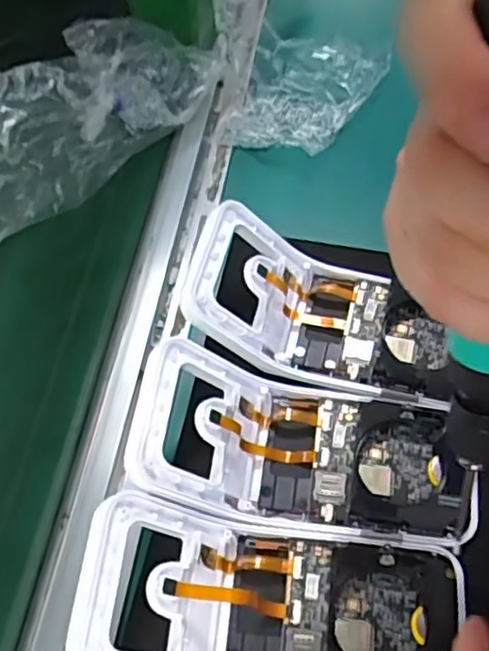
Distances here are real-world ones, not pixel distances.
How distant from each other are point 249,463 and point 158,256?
16.3 cm

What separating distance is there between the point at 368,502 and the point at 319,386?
0.073 meters

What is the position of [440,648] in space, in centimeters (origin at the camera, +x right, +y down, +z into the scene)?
(8.7, 14.4, 27.9)

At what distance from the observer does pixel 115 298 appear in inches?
16.94

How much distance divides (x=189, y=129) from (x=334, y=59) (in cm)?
12.5

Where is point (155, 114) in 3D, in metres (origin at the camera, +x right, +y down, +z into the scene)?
(-0.064, -0.153, 0.495)

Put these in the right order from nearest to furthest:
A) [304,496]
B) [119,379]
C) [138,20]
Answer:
[304,496]
[119,379]
[138,20]

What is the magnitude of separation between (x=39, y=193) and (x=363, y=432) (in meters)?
0.280

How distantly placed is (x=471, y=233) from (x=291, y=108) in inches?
14.80

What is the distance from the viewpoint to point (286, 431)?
0.344 m

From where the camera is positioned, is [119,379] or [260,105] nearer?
[119,379]

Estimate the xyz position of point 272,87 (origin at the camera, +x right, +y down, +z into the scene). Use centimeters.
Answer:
(2.2, -17.9, 51.2)

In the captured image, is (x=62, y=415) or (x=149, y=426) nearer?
(x=149, y=426)

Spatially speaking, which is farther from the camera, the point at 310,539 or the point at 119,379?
the point at 119,379

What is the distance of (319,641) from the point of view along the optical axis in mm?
284

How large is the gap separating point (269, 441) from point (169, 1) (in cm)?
33.2

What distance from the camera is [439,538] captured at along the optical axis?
30.6 cm

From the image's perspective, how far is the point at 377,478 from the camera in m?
0.323

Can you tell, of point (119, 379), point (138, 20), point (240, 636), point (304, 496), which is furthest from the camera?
point (138, 20)

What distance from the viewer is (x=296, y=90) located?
51.2cm

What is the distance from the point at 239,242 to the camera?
0.377 m

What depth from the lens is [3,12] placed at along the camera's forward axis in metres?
0.569

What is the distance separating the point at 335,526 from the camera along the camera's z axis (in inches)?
12.28
